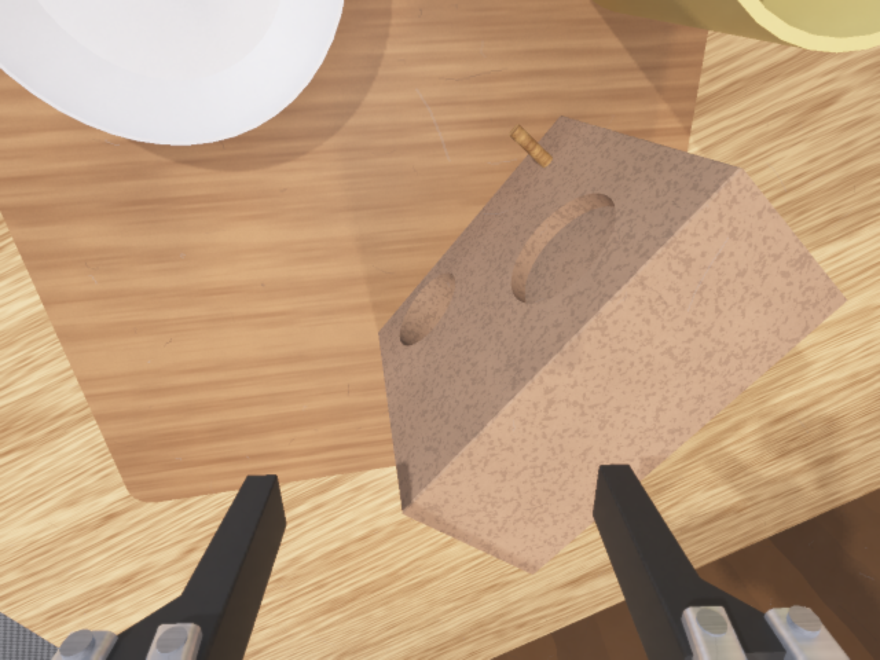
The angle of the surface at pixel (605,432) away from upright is 90°.
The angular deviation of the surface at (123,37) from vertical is 90°.
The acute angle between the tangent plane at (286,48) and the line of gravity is 61°.
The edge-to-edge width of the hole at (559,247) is 4.3 centimeters.
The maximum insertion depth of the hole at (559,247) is 0.7 centimeters.
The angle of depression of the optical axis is 60°.
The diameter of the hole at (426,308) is 3.7 centimeters.
